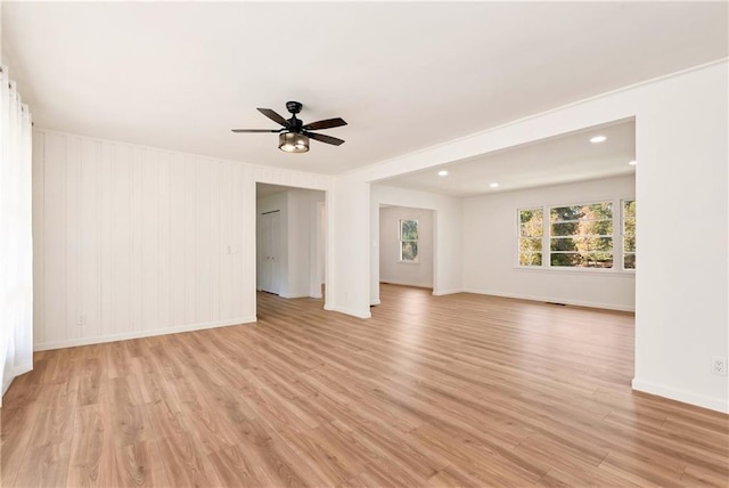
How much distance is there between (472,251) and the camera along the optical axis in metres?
9.16

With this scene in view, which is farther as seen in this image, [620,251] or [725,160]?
[620,251]

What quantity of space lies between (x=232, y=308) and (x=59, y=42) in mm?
3966

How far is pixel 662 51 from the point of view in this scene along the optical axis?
7.78 feet

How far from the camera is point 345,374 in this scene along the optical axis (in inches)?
130

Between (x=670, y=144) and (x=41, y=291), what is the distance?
6573mm

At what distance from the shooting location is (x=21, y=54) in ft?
7.89

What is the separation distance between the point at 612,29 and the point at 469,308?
5.44 m

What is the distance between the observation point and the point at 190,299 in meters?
5.05

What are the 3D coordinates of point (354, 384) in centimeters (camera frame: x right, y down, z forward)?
(-9, 127, 306)

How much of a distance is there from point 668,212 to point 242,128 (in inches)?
164

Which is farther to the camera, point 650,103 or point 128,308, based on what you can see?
point 128,308

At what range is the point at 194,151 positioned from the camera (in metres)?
4.87

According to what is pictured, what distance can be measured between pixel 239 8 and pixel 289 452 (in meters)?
2.62

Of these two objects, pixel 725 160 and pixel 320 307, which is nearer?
pixel 725 160

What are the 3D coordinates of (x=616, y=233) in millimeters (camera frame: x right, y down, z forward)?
(4986, -214, 6680)

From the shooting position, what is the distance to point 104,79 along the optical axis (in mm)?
2752

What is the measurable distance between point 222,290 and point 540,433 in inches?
182

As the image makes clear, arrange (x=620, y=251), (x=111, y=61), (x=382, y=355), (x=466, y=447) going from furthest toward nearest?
(x=620, y=251) → (x=382, y=355) → (x=111, y=61) → (x=466, y=447)

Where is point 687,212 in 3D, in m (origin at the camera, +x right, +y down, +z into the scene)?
(2.52, -0.24, 2.64)

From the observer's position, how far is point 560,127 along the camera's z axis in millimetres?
3295

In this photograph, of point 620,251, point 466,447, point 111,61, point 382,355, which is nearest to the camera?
point 466,447

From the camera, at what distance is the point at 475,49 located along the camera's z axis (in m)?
2.33
